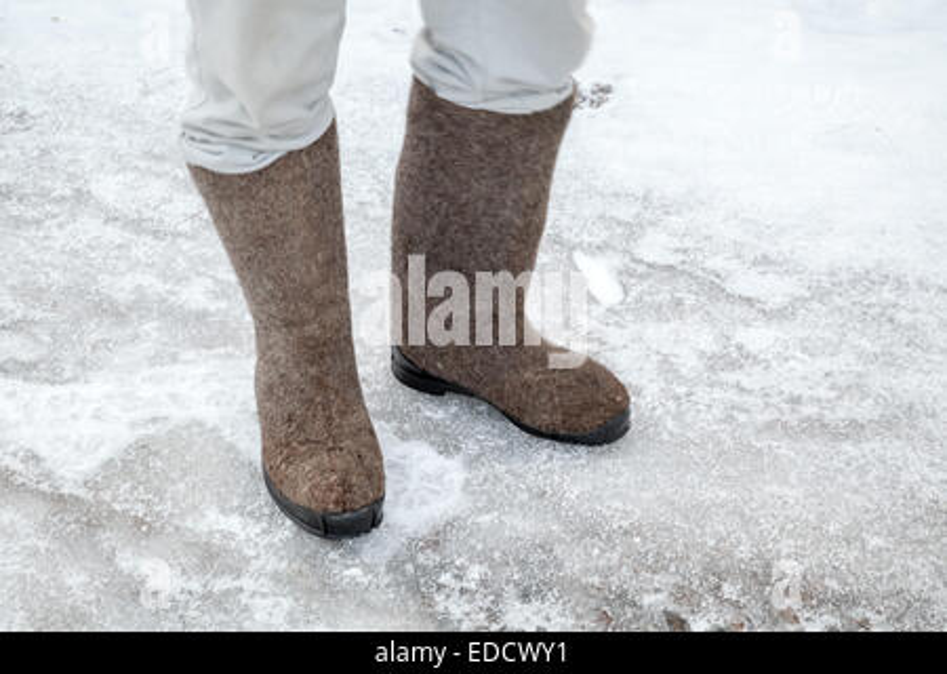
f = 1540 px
Not the pixel distance, the real one: how far is the boot toe located at x=573, y=405 from the boot sole located at x=455, y=388?
14 cm

Depth comparison between the surface at x=160, y=285 and the felt boot located at x=304, y=335: which is farther?
the surface at x=160, y=285

What is the depth value of the boot toe located at x=573, y=405?
157 cm

Who is nearer to the camera, the surface at x=611, y=196 or the surface at x=588, y=540?
the surface at x=588, y=540

